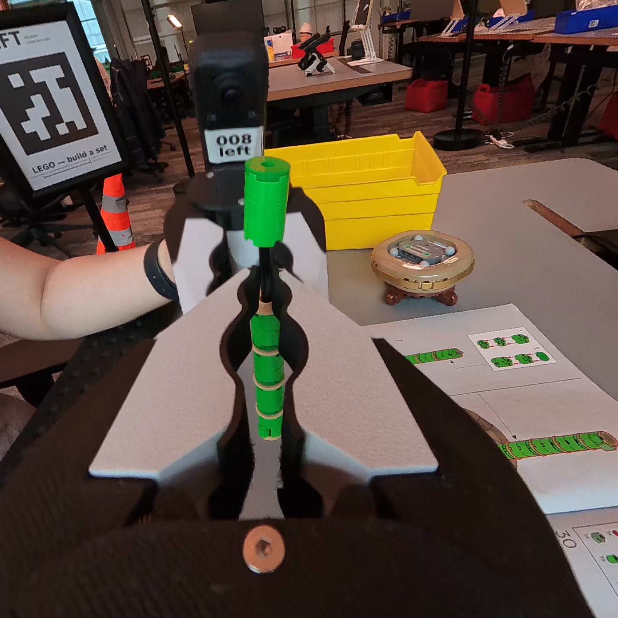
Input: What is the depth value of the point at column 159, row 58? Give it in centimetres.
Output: approximately 223.7 cm
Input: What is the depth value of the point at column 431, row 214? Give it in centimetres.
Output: approximately 47.6 cm
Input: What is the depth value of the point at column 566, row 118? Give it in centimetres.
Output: approximately 280.4 cm
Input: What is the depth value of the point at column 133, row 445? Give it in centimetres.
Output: approximately 6.6 cm
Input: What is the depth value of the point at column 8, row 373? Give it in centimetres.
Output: approximately 49.9 cm
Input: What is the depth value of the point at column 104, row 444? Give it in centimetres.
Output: approximately 6.5 cm
